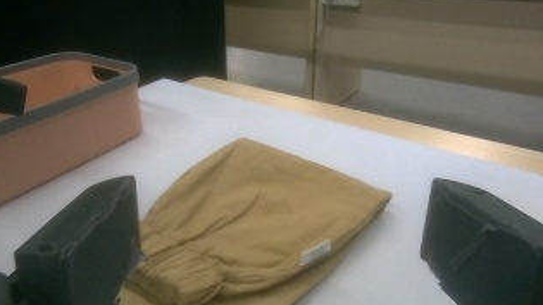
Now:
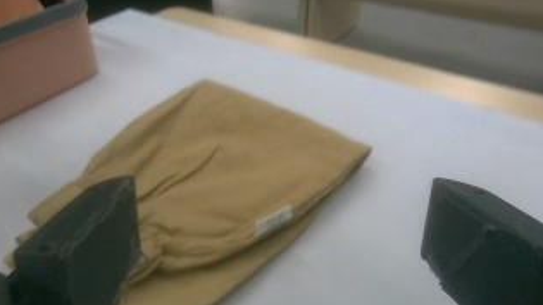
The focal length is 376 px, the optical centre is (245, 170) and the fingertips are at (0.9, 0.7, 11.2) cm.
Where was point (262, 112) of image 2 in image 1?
[294, 165]
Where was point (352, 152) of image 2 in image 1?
[376, 197]
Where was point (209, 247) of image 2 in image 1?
[262, 275]
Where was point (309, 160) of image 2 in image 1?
[339, 204]
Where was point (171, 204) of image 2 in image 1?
[225, 240]
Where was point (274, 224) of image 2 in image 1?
[317, 255]
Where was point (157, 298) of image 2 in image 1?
out of view
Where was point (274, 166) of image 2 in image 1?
[310, 209]
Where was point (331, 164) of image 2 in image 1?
[359, 207]
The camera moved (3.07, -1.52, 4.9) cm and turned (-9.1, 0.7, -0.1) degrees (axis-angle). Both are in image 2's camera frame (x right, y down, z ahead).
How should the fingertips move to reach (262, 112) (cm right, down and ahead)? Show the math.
Match in image 1: (294, 165)
Lens distortion: small
With the camera's turn undone = (294, 165) rotated by (9.1, -0.7, 0.1) degrees = (290, 105)
Disparity in x = 290 - 262 = 28 px
Pixels from centre = 290 - 245 = 45 px
Depth = (focal length × move right - pixels from centre × move ahead) / disparity = (376 × 3.07 - 45 × 4.9) / 28 = (1154.32 - 220.5) / 28 = 933.82 / 28 = 33.4 cm
Right of the camera = (x - centre x) × depth / focal length = (262 - 245) × 33.4 / 376 = 1.5 cm
Down from the camera = (y - centre y) × depth / focal length = (112 - 170) × 33.4 / 376 = -5.2 cm
Offset = (right, down, depth) - fingertips = (1.5, -5.2, 33.4) - (0.9, 0.7, 11.2) = (0.6, -5.9, 22.2) cm
Is that point where the fingertips would close? no
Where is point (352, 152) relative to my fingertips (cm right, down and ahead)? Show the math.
Match in image 1: (376, 197)
Lens distortion: small
With the camera's turn undone = (376, 197) rotated by (9.1, -0.7, 0.1) degrees = (371, 137)
Disparity in x = 371 - 352 = 19 px
Pixels from centre = 371 - 245 = 126 px
Depth = (focal length × move right - pixels from centre × move ahead) / disparity = (376 × 3.07 - 126 × 4.9) / 19 = (1154.32 - 617.4) / 19 = 536.92 / 19 = 28.3 cm
Right of the camera = (x - centre x) × depth / focal length = (352 - 245) × 28.3 / 376 = 8.1 cm
Down from the camera = (y - centre y) × depth / focal length = (152 - 170) × 28.3 / 376 = -1.4 cm
Offset = (right, down, depth) - fingertips = (8.1, -1.4, 28.3) - (0.9, 0.7, 11.2) = (7.2, -2.1, 17.1) cm
Is that point where the fingertips would close? no
